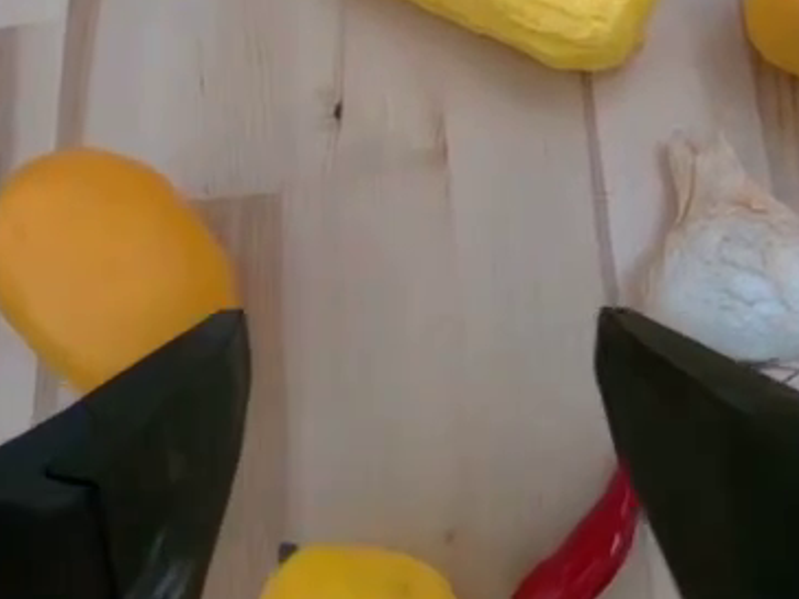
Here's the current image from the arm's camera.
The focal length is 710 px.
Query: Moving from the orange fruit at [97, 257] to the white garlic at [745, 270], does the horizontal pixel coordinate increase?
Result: Yes.
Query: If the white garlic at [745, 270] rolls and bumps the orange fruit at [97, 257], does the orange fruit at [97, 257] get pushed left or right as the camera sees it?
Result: Left.
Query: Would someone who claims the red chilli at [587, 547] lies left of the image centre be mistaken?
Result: Yes.
